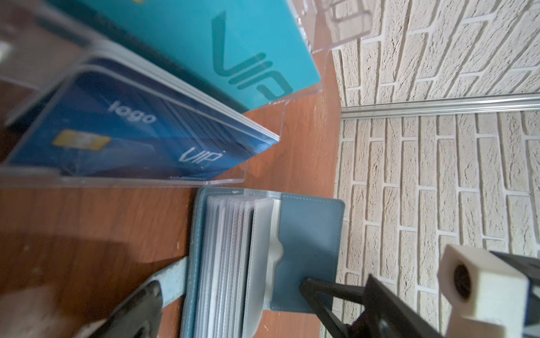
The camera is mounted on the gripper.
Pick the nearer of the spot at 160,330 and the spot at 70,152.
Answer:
spot at 70,152
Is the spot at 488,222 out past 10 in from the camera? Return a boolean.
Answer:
true
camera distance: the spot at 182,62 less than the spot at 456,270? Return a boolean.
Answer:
true
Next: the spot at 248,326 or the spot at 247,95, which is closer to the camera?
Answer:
spot at 247,95
